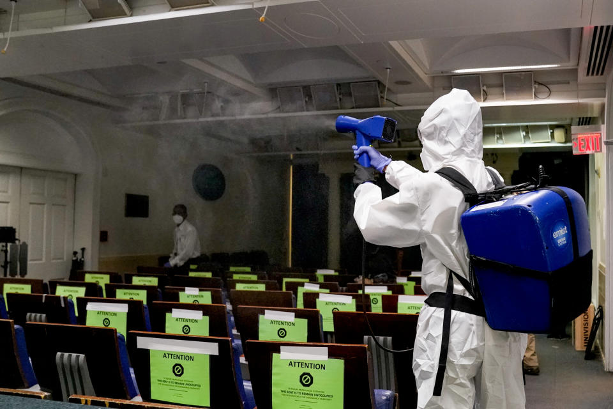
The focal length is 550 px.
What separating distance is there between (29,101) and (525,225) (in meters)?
6.54

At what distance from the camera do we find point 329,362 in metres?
1.62

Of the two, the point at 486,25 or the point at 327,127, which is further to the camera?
the point at 327,127

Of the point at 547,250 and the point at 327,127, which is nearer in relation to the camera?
the point at 547,250

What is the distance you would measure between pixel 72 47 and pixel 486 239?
4057mm

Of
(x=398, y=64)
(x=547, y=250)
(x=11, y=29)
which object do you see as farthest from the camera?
(x=398, y=64)

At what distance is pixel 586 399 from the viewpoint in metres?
4.09

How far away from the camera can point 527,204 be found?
5.18 feet

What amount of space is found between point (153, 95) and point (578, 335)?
5966mm

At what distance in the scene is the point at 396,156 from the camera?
1007 centimetres

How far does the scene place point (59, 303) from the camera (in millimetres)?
3150

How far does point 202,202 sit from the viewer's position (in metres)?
9.34

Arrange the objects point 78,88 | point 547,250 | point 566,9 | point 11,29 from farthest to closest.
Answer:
point 78,88 > point 11,29 > point 566,9 > point 547,250

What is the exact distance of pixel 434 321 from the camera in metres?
1.80

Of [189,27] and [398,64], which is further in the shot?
[398,64]

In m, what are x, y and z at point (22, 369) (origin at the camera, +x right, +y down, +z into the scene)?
(-1.20, 0.70, 2.32)

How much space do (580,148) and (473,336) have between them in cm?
432

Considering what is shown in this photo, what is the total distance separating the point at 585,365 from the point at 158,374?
4596 millimetres

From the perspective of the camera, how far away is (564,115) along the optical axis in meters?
6.43

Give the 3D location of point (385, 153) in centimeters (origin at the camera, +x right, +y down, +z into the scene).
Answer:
(137, -88, 953)

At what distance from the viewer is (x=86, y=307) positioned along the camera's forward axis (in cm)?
305

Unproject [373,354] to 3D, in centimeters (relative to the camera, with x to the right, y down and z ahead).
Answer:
(30, 66, 243)

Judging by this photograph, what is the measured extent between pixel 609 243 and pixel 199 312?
3.71 metres
